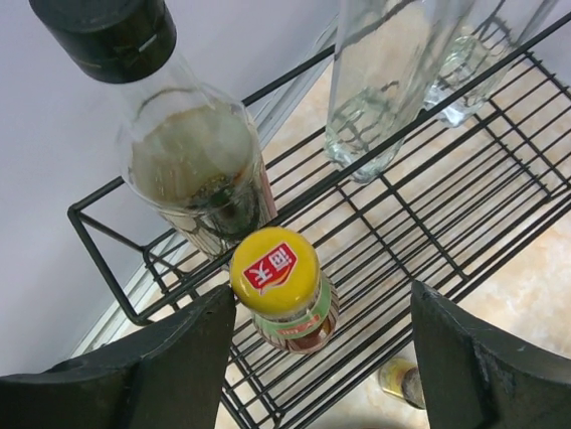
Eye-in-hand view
toward the bottle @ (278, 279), the camera-relative depth direction for the rack @ (441, 221): closer
In the image, the rack @ (441, 221) is, relative to the bottle, on the right.
